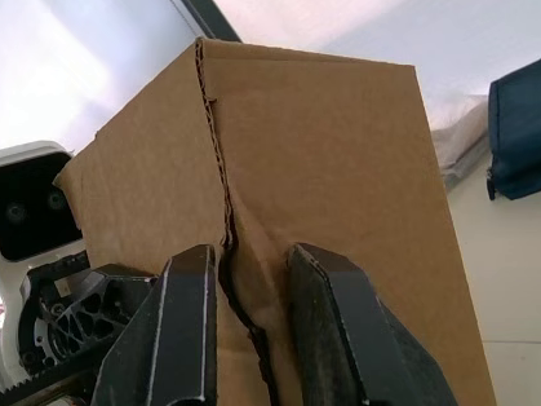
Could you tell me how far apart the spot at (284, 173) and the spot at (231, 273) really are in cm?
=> distance from the spot at (284, 173) to the spot at (231, 273) is roughly 2.4 cm
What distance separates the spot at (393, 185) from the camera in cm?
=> From the viewpoint of this photo, the spot at (393, 185) is 13.1 cm away.
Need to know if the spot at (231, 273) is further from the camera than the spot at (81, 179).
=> no
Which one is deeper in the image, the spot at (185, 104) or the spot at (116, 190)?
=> Between the spot at (185, 104) and the spot at (116, 190), the one that lies farther from the camera is the spot at (116, 190).
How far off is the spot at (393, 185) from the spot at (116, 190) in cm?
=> A string stretched from the spot at (116, 190) to the spot at (393, 185) would measure 7.7 cm.
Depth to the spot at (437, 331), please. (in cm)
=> The distance from the camera to the spot at (437, 331) comes out to 12.6 cm.
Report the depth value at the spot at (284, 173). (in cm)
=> Along the camera's viewing axis, the spot at (284, 173) is 10.8 cm out.
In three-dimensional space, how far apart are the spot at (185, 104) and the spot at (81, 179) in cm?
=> The distance of the spot at (185, 104) from the spot at (81, 179) is about 9.3 cm.
